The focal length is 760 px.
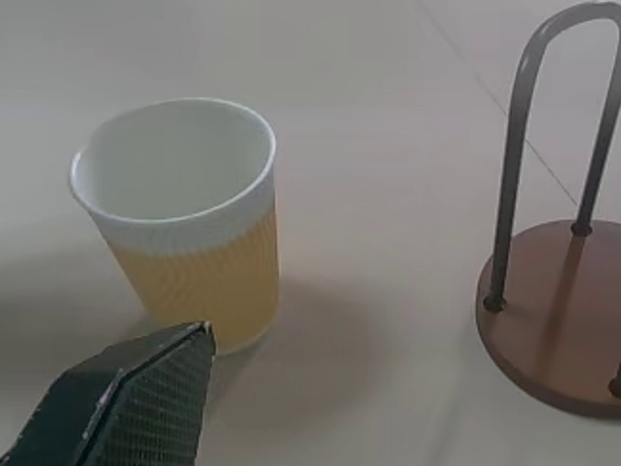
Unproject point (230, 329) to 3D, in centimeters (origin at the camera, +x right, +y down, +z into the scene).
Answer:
(-3.1, 3.9, 30.6)

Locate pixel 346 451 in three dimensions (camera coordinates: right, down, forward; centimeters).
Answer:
(1.4, 8.2, 28.0)

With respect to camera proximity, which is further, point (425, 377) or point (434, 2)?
point (434, 2)

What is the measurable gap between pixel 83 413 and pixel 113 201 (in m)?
0.227

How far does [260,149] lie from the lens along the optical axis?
0.292 m

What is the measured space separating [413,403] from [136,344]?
21.8 centimetres

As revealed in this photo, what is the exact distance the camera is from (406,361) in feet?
1.009

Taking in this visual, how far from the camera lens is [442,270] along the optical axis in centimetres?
34.1

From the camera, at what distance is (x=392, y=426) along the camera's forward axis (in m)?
0.286

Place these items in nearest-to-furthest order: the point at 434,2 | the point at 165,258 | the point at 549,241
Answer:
the point at 165,258
the point at 549,241
the point at 434,2

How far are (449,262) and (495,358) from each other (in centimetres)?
5.9

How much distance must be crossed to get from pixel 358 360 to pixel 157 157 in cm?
11.4

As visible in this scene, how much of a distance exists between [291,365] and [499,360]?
0.085m

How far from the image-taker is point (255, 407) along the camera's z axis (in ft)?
0.981

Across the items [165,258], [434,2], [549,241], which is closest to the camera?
[165,258]

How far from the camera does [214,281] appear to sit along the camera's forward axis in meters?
0.281

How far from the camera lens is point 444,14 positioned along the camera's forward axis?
1.694 ft

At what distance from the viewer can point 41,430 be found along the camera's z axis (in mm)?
71

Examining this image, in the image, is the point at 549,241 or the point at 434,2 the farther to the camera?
the point at 434,2

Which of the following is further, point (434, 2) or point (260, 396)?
point (434, 2)

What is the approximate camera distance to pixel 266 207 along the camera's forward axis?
0.907 ft

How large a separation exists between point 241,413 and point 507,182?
13.6 cm

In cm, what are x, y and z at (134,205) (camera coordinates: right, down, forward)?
(-6.7, -1.0, 30.1)
